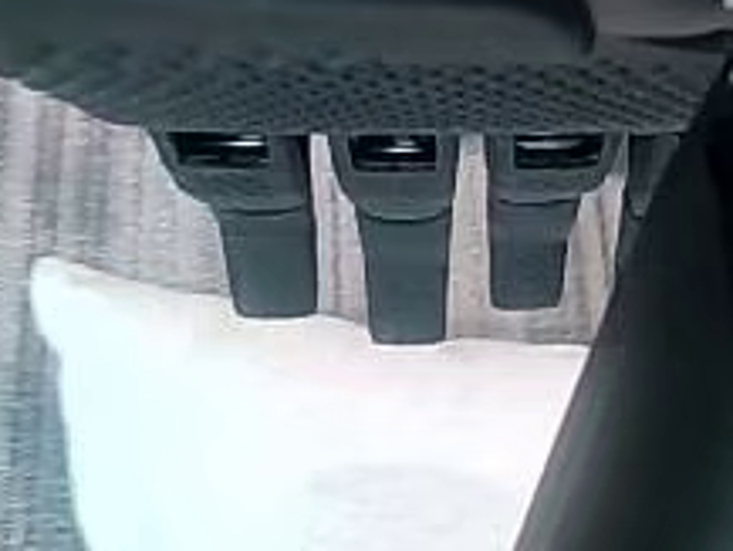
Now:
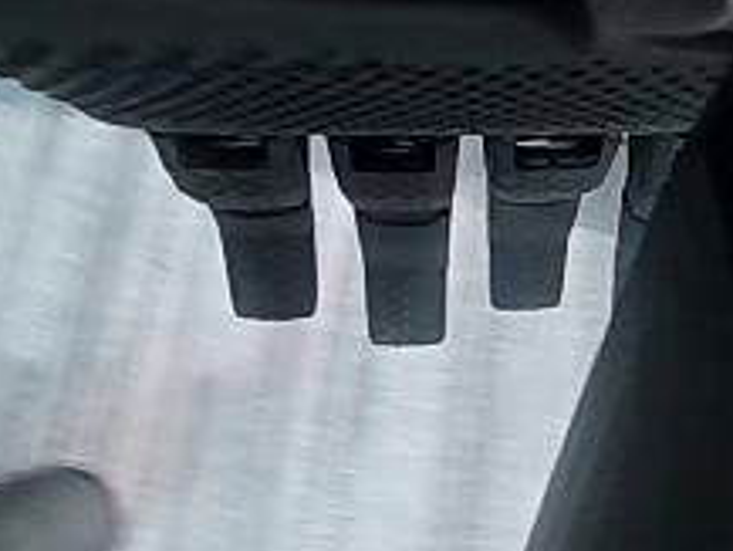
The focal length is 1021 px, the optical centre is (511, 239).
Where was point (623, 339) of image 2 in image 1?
on the gripper
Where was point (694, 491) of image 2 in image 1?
on the gripper
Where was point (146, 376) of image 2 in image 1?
out of view
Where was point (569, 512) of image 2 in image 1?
on the gripper
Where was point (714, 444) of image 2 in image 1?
on the gripper
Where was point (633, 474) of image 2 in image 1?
on the gripper
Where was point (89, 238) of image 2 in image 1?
out of view
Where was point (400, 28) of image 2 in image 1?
on the gripper
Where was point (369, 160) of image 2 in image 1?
on the gripper
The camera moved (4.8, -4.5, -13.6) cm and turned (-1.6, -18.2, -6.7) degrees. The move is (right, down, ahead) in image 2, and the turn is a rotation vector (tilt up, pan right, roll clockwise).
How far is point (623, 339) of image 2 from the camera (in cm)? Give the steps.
Same point in image 1: it moves with the camera, so can't triangulate
Depth ≈ 8.1 cm
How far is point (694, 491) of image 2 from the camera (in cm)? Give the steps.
Same point in image 1: it moves with the camera, so can't triangulate
Depth ≈ 7.2 cm
